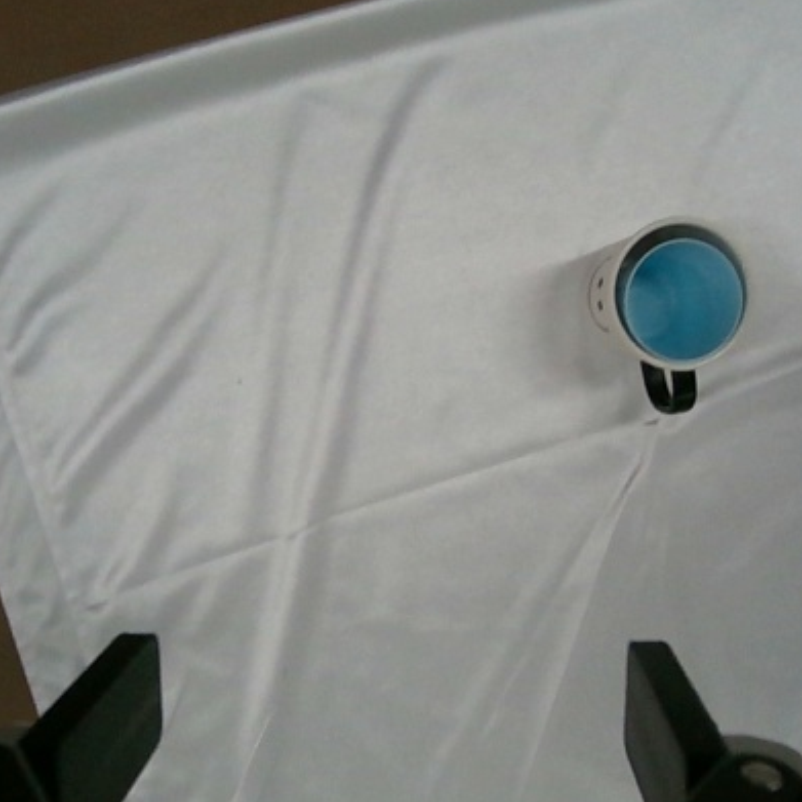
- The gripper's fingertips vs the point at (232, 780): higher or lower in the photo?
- In the photo, the gripper's fingertips appear higher than the point at (232, 780).
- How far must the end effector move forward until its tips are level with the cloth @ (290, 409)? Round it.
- About 0.40 m.
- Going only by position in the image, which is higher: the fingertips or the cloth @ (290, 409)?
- The cloth @ (290, 409) is higher in the image.
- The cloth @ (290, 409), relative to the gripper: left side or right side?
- Left, that's it.
